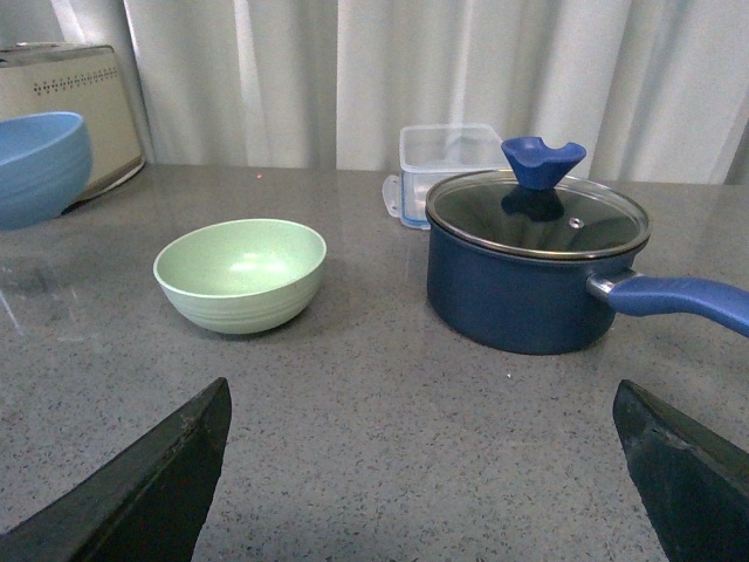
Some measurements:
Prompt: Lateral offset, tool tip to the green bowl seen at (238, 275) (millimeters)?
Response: left by 131

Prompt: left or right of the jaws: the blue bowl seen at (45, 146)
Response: left

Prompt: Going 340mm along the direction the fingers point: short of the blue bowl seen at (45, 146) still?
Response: nope

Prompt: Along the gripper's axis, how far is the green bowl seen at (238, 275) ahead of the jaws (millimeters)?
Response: 288

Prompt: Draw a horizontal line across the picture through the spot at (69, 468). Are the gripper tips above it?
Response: yep

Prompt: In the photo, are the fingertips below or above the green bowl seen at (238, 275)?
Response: below

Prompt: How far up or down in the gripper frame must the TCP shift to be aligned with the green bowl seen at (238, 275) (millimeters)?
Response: down by 130

